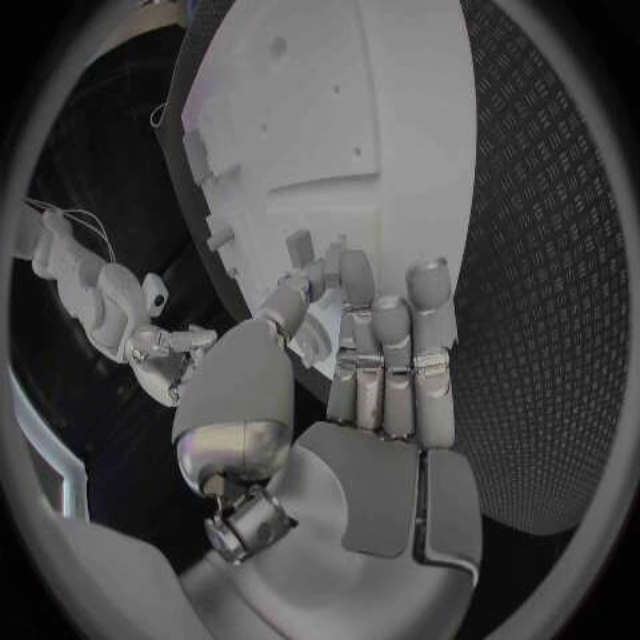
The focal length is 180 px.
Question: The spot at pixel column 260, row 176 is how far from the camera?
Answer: 142 mm

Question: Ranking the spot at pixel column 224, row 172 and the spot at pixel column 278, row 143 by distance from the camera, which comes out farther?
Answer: The spot at pixel column 224, row 172

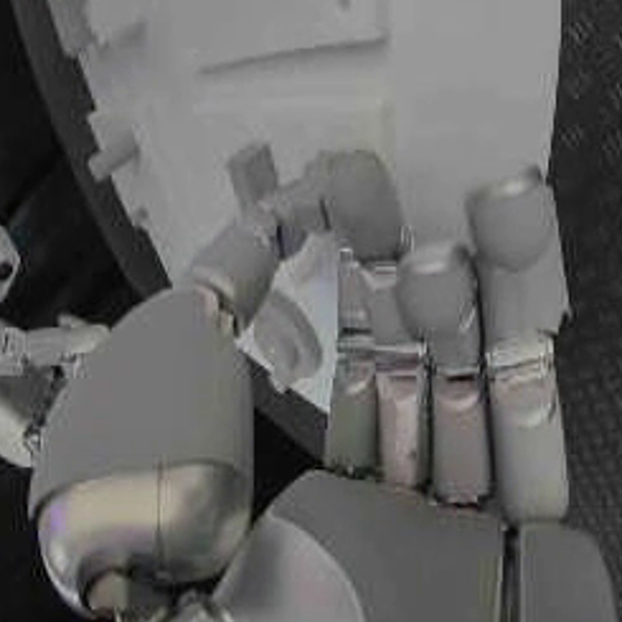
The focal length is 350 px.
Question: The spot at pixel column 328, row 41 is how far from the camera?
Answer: 96 mm

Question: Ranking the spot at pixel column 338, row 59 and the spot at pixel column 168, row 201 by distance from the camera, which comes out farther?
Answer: The spot at pixel column 168, row 201

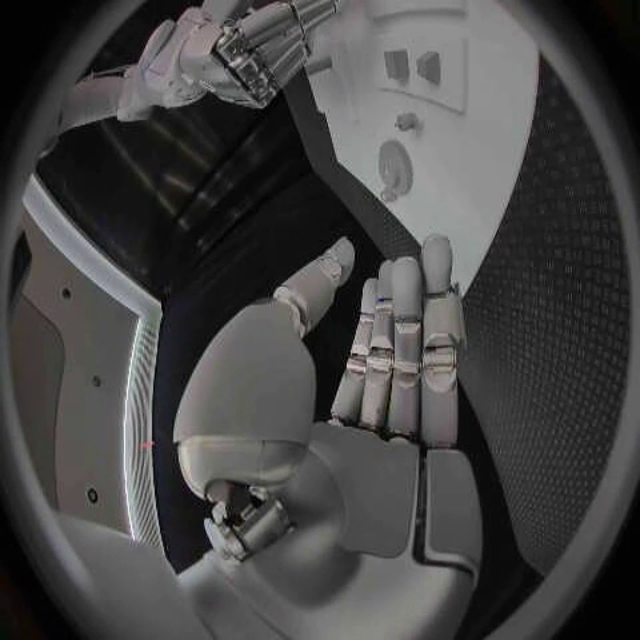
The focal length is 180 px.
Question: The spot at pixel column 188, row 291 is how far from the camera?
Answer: 1301 mm

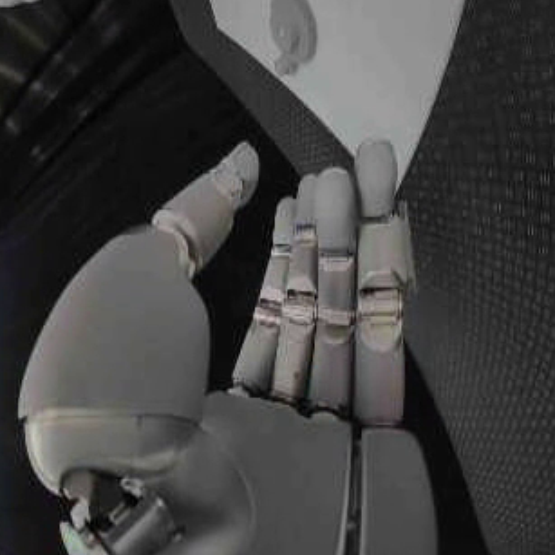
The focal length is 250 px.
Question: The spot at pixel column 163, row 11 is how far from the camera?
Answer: 862 mm

